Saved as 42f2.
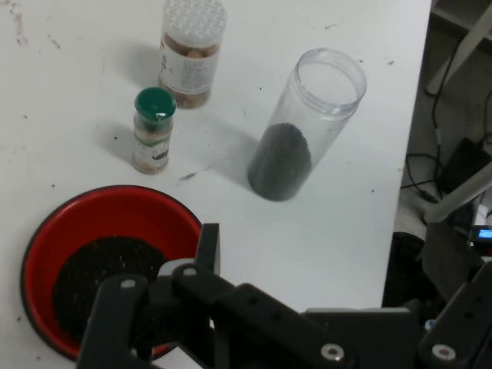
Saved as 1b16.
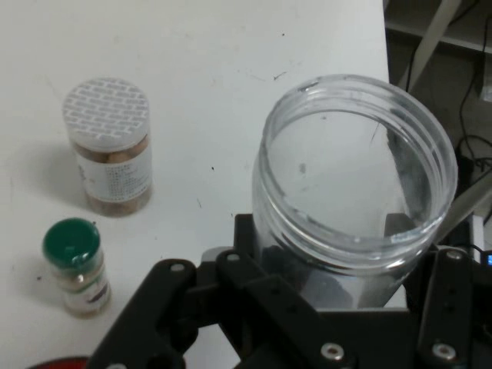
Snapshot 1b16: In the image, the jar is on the left.
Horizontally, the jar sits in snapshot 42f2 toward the right.
